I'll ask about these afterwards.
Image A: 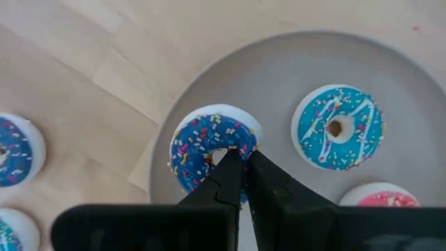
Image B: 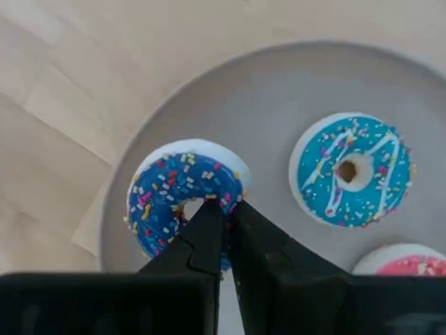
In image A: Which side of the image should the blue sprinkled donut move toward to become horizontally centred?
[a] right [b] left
[b]
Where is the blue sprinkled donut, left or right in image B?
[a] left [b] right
[b]
